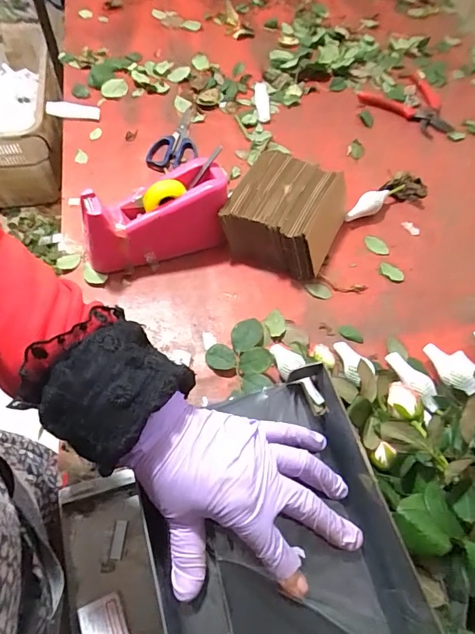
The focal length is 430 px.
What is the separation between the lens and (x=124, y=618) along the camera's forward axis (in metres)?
0.393

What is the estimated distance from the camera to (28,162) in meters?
1.475

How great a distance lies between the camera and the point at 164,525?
297mm

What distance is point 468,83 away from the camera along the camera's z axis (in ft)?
2.813

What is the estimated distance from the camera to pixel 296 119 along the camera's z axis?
0.786 m

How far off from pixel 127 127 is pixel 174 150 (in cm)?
11.0

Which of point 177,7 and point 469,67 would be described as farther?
point 177,7

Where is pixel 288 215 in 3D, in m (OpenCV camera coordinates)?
(0.067, -0.134, 0.569)

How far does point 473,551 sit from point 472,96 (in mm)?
825

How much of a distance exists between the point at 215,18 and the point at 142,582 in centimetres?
105.3

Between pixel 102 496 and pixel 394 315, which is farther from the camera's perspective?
pixel 394 315

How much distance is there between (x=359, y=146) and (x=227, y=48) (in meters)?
0.398

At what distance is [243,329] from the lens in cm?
56.0

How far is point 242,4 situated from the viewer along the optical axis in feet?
3.157

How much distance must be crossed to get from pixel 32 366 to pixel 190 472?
0.123m

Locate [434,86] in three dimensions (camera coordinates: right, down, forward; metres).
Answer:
(0.385, -0.450, 0.839)

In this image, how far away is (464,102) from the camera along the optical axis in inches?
32.01

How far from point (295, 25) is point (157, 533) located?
1004 millimetres

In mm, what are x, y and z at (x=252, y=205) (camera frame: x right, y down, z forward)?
(20, -150, 581)

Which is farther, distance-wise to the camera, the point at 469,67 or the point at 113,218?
the point at 469,67

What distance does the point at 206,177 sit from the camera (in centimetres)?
56.2

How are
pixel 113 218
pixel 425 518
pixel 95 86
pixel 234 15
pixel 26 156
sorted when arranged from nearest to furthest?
pixel 425 518, pixel 113 218, pixel 95 86, pixel 234 15, pixel 26 156

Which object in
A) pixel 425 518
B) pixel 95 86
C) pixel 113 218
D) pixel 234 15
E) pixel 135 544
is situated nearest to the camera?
pixel 425 518
